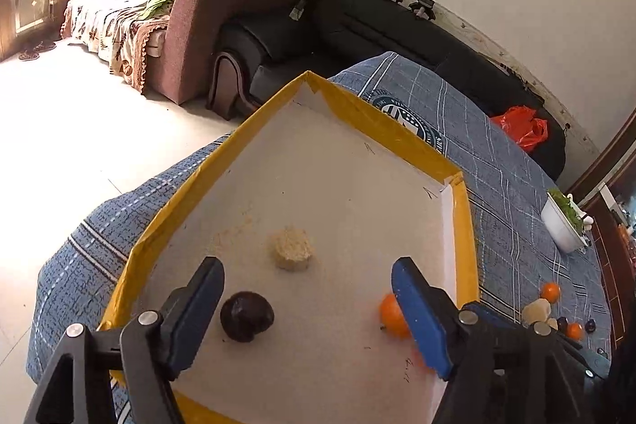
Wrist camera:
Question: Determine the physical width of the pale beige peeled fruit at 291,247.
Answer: 2.7 cm.

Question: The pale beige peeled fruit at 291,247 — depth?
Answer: 17.8 cm.

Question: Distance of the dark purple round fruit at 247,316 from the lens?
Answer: 13.3 cm.

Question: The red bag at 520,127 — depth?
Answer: 94.9 cm.

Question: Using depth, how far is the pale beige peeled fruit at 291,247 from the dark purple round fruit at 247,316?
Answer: 5.8 cm.

